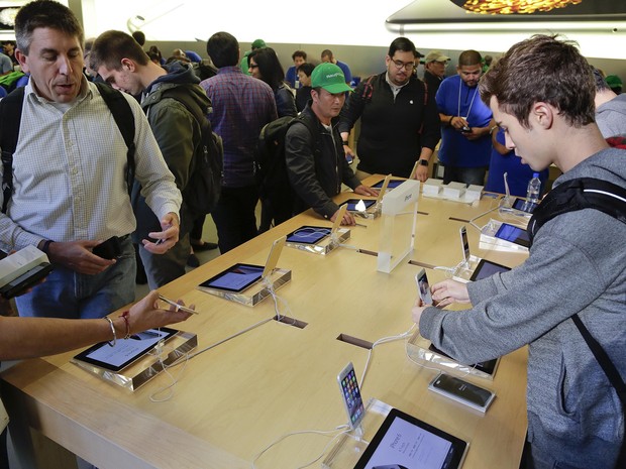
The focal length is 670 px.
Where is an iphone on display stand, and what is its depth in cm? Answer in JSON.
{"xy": [351, 396], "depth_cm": 152.8}
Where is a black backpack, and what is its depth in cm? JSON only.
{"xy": [201, 159], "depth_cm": 243.5}
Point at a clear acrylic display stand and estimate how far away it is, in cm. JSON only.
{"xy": [145, 362], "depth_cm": 169.3}
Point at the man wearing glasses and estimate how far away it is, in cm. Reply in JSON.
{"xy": [393, 118], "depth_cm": 332.1}
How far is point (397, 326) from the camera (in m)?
1.900
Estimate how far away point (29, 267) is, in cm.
165.2
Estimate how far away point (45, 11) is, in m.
1.803
